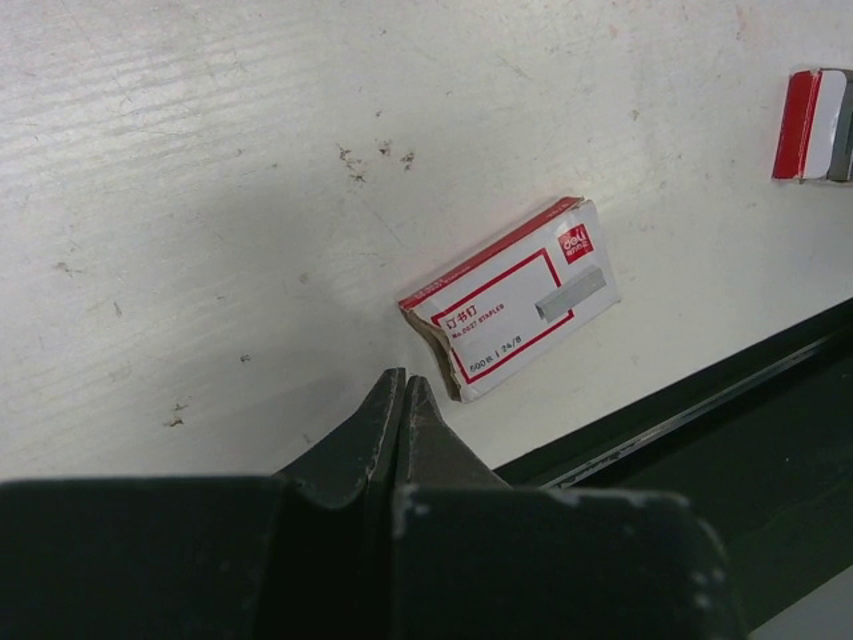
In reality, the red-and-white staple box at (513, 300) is 4.1 centimeters wide.
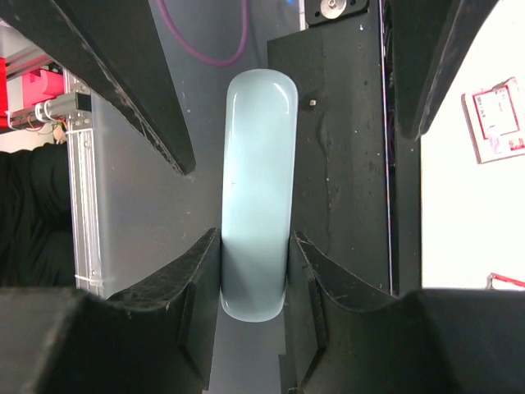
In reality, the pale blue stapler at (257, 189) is 2.8 centimeters wide.
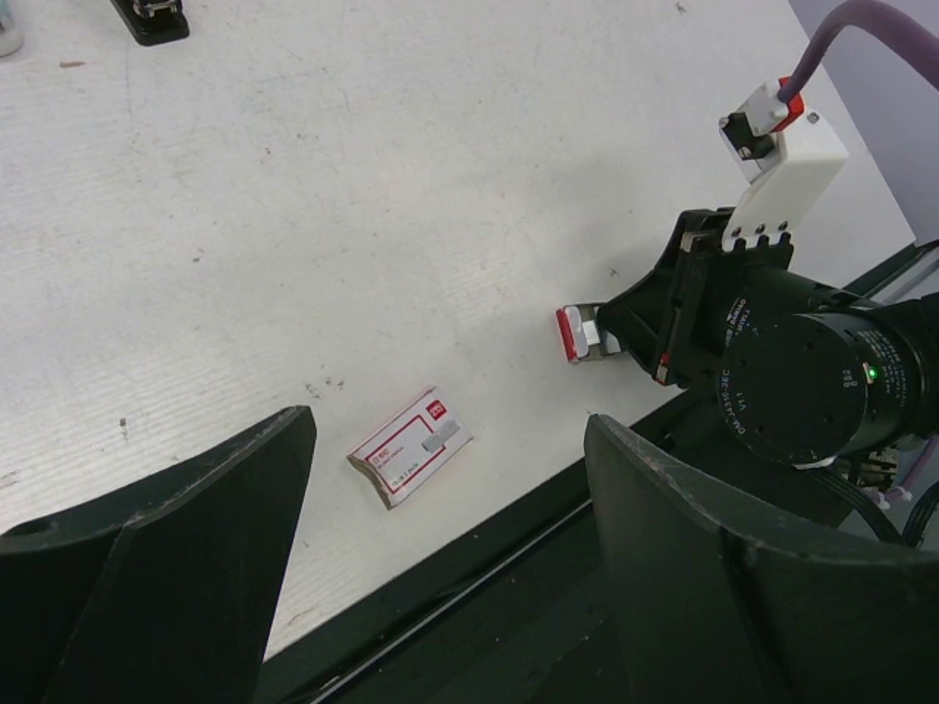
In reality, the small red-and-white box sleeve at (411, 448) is 4.0 centimeters wide.
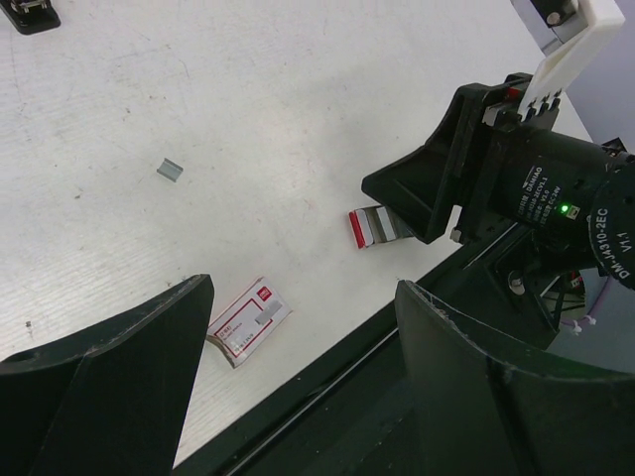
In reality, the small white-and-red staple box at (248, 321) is 4.0 centimeters wide.
